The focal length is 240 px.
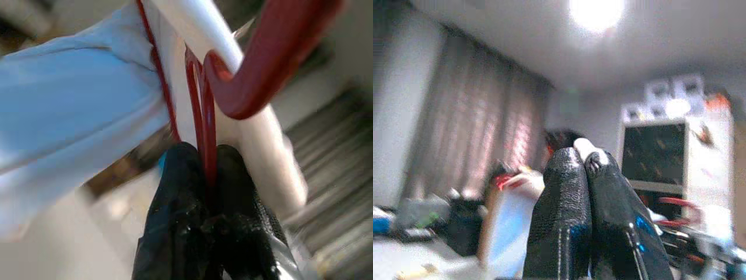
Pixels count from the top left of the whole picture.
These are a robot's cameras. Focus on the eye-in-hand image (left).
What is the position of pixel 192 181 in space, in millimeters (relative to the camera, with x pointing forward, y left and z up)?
(63, -2, -12)

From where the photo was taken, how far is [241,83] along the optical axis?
0.054 meters

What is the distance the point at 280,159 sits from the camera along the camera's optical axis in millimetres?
63

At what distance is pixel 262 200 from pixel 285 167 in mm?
11

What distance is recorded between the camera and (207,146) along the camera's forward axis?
0.226 ft

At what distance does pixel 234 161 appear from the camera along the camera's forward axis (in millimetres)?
69

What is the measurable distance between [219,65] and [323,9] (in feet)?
0.082

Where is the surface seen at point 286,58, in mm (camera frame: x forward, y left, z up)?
(45, -19, 15)

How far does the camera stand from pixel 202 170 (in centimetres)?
6.9

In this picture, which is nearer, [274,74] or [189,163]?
[274,74]

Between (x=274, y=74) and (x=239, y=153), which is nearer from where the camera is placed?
(x=274, y=74)

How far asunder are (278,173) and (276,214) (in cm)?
1.3

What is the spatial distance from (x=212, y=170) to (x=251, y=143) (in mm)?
13

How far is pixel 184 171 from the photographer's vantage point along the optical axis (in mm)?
66

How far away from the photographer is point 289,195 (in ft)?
0.215

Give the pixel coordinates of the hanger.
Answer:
(256, 65)

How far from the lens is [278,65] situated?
4.5 centimetres
